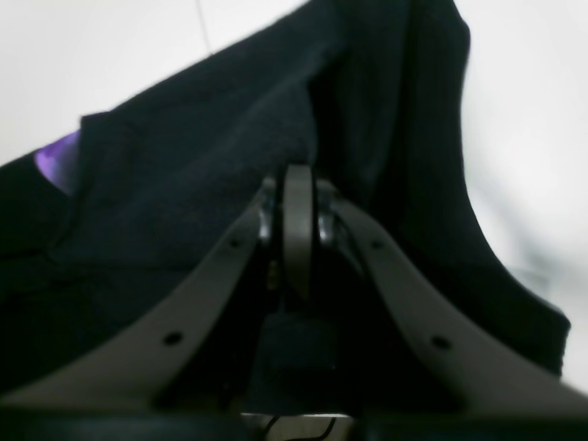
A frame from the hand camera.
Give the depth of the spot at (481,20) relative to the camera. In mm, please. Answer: 144 mm
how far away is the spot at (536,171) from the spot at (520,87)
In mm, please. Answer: 37 mm
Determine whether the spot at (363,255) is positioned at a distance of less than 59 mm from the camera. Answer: no
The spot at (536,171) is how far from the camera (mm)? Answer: 143 mm
